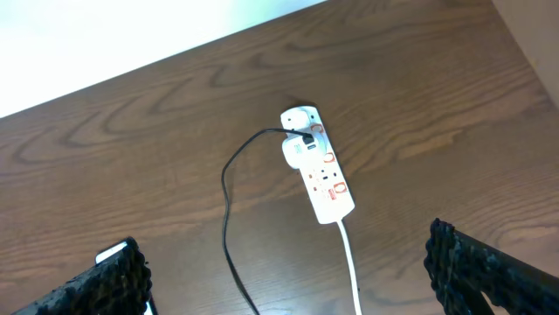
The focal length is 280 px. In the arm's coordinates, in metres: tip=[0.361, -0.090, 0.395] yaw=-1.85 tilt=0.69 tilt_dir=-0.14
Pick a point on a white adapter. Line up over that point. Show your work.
White adapter: pixel (309, 154)
Where the gripper would land: (304, 237)
Error right in the picture: about 0.011 m
Error up in the picture: about 0.128 m
Picture right, in the arm's axes = (cos(yaw), sin(yaw)) = (cos(-1.85), sin(-1.85)) = (-0.276, -0.961)
Picture up, in the arm's axes = (-sin(yaw), cos(yaw)) = (0.961, -0.276)
Move = error right * picture right + error up * picture up = 0.011 * (-0.276, -0.961) + 0.128 * (0.961, -0.276) = (0.120, -0.046) m
Target = tip + move = (0.361, -0.090) + (0.120, -0.046) = (0.481, -0.136) m
Distance to move = sqrt(0.120^2 + (-0.046)^2) = 0.129 m
Already lined up (within 0.02 m)? 0.129 >= 0.02, so no
